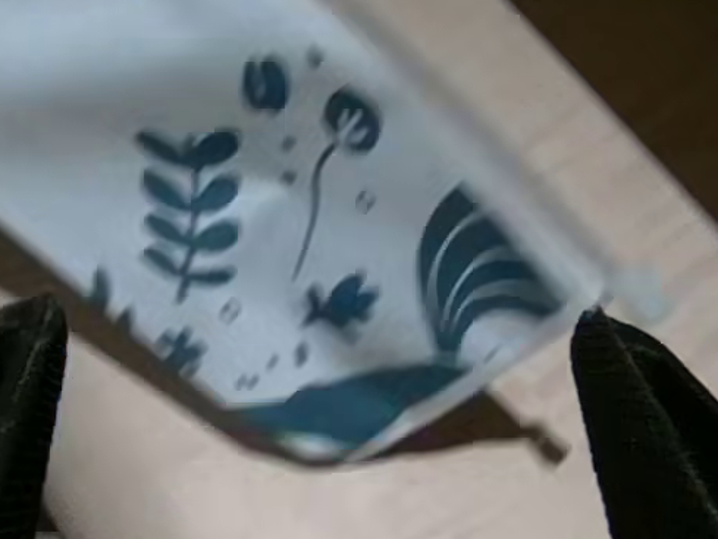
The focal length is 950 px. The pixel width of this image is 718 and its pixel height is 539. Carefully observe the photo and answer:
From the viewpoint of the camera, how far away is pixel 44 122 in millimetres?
217

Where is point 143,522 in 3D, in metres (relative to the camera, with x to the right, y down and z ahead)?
(-0.058, 0.068, 0.245)

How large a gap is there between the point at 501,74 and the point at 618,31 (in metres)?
0.045

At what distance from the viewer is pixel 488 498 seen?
0.838ft

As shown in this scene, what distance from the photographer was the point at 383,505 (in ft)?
0.825

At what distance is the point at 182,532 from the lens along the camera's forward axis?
24.3 cm

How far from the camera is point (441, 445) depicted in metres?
0.261

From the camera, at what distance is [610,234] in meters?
0.298

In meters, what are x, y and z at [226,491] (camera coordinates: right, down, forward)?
(-0.036, 0.060, 0.249)

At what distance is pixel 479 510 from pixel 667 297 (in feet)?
0.289

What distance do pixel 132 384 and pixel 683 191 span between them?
0.179 m

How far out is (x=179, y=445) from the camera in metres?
0.253

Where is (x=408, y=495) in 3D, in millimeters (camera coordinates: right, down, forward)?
(13, 61, 253)

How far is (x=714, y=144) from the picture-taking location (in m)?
0.318

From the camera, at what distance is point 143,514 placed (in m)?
0.246
